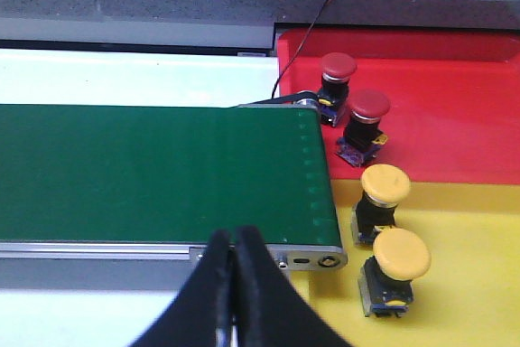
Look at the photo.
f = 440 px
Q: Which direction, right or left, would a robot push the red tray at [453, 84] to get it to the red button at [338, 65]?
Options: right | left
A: left
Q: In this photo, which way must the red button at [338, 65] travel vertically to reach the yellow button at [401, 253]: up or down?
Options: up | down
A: down
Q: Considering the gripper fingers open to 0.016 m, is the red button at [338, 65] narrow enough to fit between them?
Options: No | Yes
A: No
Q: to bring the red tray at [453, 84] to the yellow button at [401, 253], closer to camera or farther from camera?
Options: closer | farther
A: closer
